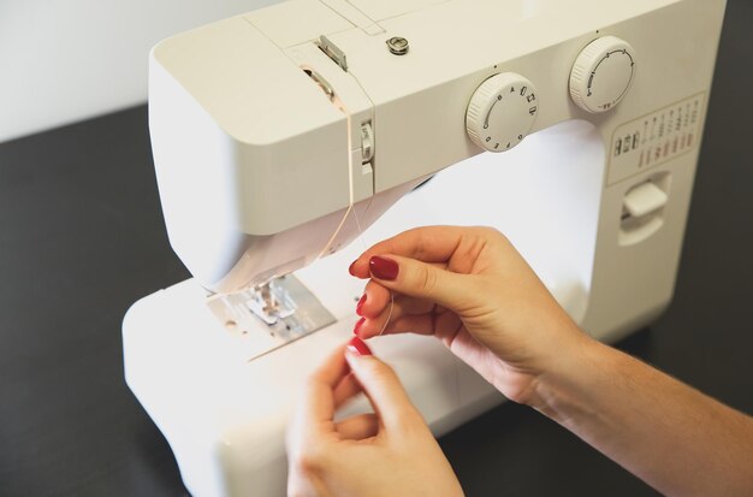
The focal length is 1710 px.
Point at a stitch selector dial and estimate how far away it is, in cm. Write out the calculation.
Pixel: (502, 112)
Endpoints: (479, 146), (525, 78)
Size in the image = √((525 - 479)² + (146 - 78)²) = 82 px
Actual size ≈ 4.6 cm
Depth = focal length · actual size / size in the image = 1710 · 4.6 / 82 = 95.9 cm
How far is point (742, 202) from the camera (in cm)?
133.3
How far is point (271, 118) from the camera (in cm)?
90.7
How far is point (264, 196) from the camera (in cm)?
91.0
